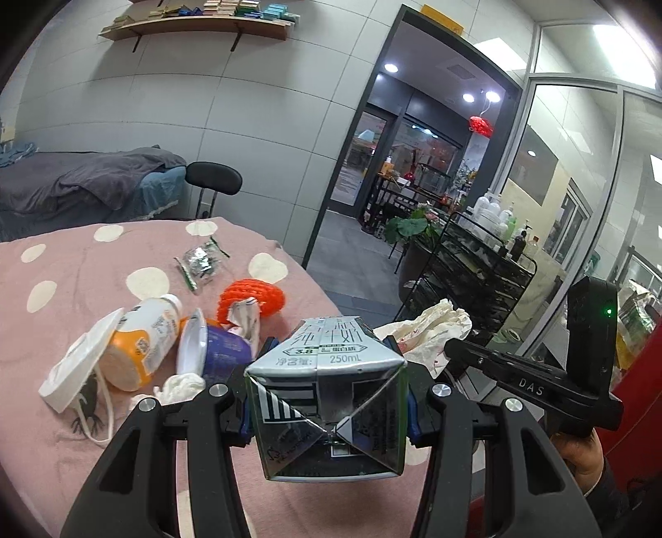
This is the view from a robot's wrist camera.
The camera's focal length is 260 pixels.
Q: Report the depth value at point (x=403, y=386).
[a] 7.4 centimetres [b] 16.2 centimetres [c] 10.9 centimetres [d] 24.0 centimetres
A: [a]
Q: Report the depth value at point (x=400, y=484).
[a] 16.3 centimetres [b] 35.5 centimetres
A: [a]
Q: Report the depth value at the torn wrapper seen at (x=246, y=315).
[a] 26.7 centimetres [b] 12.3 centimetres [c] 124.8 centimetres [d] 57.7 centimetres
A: [a]
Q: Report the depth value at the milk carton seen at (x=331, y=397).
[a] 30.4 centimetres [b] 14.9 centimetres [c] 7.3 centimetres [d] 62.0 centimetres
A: [c]
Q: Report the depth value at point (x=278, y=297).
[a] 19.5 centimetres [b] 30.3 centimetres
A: [b]
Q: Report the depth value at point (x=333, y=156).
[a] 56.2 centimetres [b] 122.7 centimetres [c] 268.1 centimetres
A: [b]
